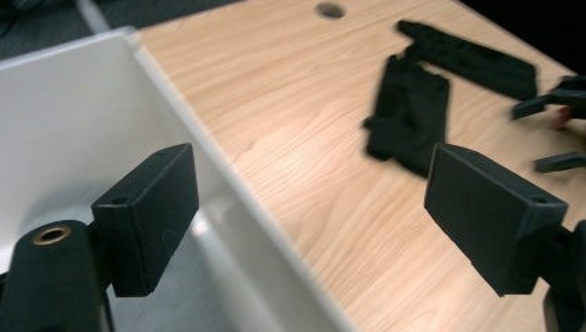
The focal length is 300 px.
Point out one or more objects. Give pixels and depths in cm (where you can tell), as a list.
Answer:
- white bin (172,118)
- black gloves (415,118): 36.6 cm

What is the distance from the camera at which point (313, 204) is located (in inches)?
11.82

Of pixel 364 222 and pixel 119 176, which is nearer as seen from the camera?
pixel 119 176

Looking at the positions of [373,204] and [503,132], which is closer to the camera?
[373,204]

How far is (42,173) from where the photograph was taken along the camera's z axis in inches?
8.26

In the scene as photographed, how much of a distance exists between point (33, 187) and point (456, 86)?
496mm

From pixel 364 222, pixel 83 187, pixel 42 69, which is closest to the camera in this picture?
pixel 42 69

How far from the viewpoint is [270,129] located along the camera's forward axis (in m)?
0.344

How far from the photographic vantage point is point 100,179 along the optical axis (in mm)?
245

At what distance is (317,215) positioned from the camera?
29.4 centimetres

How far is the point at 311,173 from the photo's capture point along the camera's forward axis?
32.0 cm

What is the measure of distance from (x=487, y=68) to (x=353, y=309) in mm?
405

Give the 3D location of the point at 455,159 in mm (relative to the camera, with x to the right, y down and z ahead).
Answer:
(48, -2, 88)

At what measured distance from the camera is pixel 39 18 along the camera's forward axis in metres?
1.360

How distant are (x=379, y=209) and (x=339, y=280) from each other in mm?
85

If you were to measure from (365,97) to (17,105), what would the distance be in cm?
34.3

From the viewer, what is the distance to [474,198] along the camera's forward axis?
8.1 centimetres

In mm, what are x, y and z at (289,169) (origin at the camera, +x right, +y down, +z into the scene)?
(-4, 3, 318)
